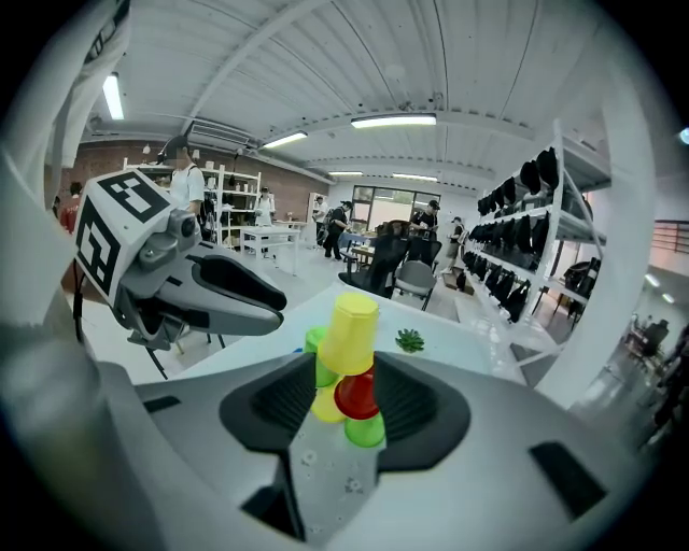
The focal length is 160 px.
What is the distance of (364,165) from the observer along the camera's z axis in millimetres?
4019

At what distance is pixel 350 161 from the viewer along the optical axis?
13.586ft

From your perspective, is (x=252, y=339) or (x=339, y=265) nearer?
(x=252, y=339)

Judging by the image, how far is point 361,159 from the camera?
398.7cm

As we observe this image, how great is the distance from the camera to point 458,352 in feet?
1.37

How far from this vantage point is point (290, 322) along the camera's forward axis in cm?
47.0

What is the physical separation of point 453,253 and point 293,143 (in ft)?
17.88

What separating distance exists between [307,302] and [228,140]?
166.32 inches

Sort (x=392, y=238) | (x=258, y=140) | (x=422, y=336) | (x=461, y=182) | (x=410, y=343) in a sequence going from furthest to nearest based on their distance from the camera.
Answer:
(x=461, y=182) > (x=258, y=140) > (x=392, y=238) > (x=422, y=336) > (x=410, y=343)

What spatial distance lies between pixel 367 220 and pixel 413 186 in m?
1.93

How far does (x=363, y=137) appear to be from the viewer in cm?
284.2

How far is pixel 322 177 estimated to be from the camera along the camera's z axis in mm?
5112

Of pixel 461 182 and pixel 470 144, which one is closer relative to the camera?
pixel 470 144

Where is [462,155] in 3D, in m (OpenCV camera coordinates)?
(2.447, -2.430, 2.479)

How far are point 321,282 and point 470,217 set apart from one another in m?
5.01

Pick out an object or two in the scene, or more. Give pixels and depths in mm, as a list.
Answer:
- red cup [356,396]: 171 mm
- yellow cup [352,334]: 159 mm

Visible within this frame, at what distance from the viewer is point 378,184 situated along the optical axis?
5.06 metres

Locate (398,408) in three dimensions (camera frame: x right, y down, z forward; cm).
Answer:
(3.1, 7.7, 7.4)
